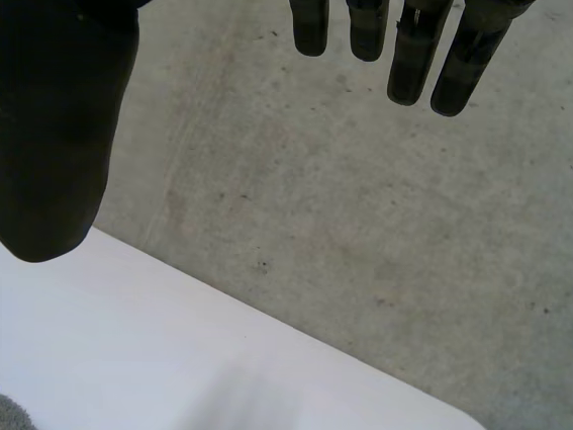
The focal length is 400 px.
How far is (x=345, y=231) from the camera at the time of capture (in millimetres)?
646

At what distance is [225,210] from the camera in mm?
674

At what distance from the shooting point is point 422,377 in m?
0.663

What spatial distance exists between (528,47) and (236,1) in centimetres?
44.4

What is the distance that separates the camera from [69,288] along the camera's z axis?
512 mm

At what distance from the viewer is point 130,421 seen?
37.1 cm

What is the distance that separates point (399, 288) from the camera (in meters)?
0.647

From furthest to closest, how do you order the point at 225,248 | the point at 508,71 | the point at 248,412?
1. the point at 225,248
2. the point at 508,71
3. the point at 248,412

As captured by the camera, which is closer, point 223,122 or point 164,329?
point 164,329

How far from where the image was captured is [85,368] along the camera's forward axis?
0.404 metres

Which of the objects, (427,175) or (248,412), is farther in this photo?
(427,175)

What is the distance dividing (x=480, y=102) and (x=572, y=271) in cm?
29.3

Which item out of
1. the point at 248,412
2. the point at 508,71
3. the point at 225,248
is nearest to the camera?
the point at 248,412

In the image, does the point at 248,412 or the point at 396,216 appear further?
the point at 396,216

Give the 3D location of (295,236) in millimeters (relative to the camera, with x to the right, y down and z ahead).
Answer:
(15, 35, 661)

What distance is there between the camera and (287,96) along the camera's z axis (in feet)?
2.061

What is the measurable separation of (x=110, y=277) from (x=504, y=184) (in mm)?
603

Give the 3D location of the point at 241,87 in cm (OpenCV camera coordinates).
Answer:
(-7.3, -20.6, 63.8)

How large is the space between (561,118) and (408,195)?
244 mm

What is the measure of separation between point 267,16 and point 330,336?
0.530 m

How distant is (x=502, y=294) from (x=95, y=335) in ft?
1.905

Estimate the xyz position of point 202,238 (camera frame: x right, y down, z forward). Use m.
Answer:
(-0.144, 0.040, 0.688)

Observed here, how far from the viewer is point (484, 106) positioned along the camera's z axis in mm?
585
